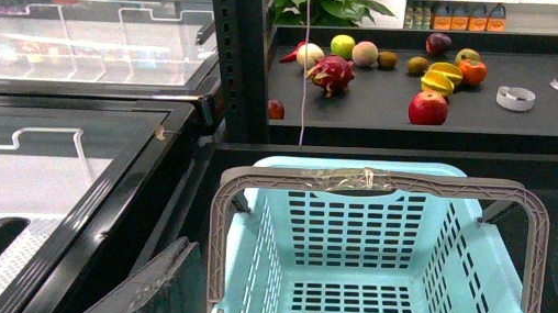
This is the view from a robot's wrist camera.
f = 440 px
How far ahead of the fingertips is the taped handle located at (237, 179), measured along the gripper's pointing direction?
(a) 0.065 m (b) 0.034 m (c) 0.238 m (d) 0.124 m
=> c
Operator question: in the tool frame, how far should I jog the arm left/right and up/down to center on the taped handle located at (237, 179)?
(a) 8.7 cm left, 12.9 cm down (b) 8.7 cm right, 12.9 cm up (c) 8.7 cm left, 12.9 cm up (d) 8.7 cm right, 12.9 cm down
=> a
